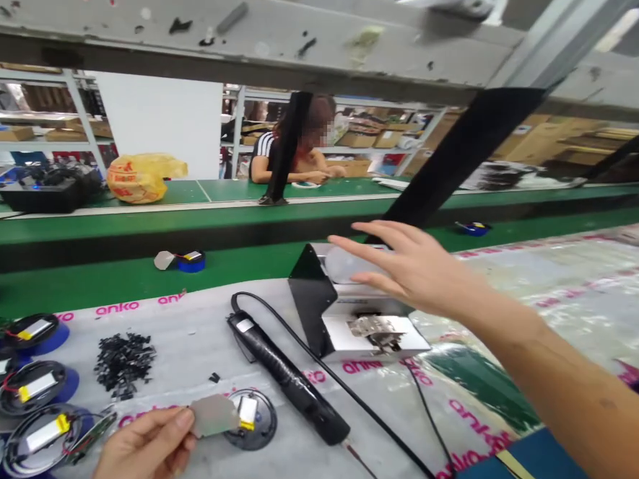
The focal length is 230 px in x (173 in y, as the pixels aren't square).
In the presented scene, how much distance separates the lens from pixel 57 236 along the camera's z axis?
421 mm

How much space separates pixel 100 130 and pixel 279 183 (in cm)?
189.7

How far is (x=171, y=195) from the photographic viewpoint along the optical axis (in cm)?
66.4

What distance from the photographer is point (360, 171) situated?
241.6 centimetres

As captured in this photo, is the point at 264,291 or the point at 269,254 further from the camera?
the point at 269,254

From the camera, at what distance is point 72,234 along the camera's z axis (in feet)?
1.465

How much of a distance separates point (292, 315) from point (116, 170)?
65.2 centimetres

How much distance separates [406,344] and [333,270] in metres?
0.148

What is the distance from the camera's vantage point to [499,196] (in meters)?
1.737

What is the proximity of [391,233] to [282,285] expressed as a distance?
23.3 centimetres

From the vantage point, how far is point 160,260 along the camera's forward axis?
0.377 meters

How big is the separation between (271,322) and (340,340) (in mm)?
105

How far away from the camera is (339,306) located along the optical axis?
1.150 feet

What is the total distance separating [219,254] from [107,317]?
273 millimetres

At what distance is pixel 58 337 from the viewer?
20.4cm

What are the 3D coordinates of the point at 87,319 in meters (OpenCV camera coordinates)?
(-0.341, 0.167, 0.245)

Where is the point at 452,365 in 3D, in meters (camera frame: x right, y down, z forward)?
(0.185, 0.252, 0.438)

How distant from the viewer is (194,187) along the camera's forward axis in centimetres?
78.7

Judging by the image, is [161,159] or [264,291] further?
[161,159]

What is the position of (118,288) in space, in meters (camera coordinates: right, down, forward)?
(-0.351, 0.120, 0.313)
